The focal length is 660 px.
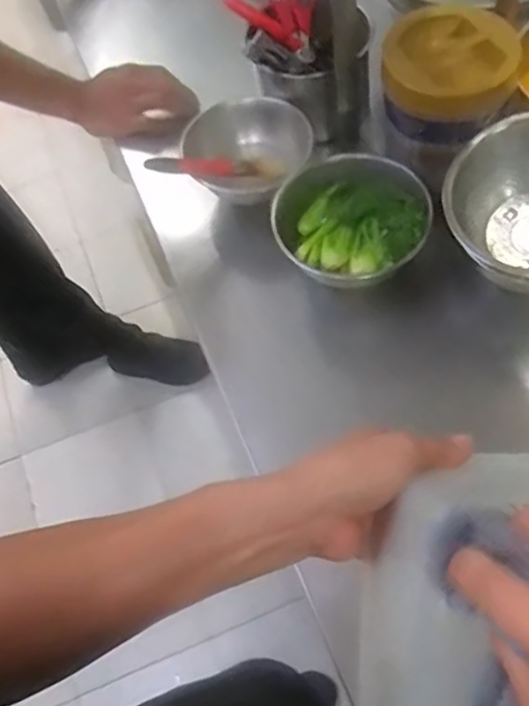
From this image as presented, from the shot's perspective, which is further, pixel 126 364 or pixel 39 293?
pixel 126 364

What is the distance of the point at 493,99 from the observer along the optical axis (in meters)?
0.694

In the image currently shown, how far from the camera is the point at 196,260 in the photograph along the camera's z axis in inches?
33.06

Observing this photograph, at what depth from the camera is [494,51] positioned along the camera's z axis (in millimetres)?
713

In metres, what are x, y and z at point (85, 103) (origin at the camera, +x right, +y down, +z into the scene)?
(-0.237, -0.330, 0.974)

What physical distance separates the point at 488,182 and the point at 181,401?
124.1cm

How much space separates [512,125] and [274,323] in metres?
0.343

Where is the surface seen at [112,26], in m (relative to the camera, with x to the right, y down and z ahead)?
(-0.233, -0.505, 1.146)

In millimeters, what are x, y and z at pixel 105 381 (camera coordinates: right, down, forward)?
(-424, 86, 1850)

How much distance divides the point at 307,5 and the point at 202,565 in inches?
30.00

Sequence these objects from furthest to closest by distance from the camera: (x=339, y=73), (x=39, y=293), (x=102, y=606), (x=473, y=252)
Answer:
(x=39, y=293)
(x=339, y=73)
(x=473, y=252)
(x=102, y=606)

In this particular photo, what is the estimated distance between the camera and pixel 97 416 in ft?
6.024

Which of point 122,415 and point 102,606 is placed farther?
point 122,415

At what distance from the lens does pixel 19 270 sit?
149.2 cm

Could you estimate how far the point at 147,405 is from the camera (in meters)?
1.837

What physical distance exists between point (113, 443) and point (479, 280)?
1.299 m

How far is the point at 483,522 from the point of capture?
0.306m

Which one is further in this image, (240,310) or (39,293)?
(39,293)

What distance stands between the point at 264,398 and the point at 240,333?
0.086 metres

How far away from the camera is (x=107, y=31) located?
1.142 metres

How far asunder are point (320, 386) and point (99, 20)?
2.371ft

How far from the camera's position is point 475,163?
2.399ft

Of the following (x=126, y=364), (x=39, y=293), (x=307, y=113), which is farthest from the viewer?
(x=126, y=364)
